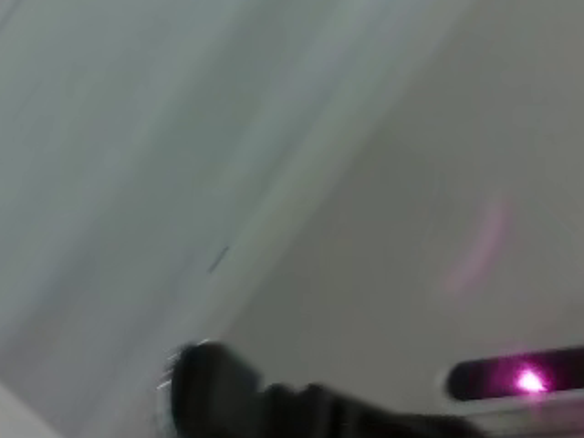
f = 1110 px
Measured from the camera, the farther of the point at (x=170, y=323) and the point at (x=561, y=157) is the point at (x=561, y=157).
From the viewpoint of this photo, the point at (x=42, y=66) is sixty-three centimetres away.
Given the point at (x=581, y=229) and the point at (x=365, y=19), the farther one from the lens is the point at (x=581, y=229).
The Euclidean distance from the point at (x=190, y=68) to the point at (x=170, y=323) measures fifty-two centimetres.
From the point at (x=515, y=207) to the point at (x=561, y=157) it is nine centimetres.
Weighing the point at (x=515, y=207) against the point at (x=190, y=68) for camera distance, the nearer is the point at (x=190, y=68).
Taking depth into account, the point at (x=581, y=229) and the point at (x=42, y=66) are one hundred fourteen centimetres apart.
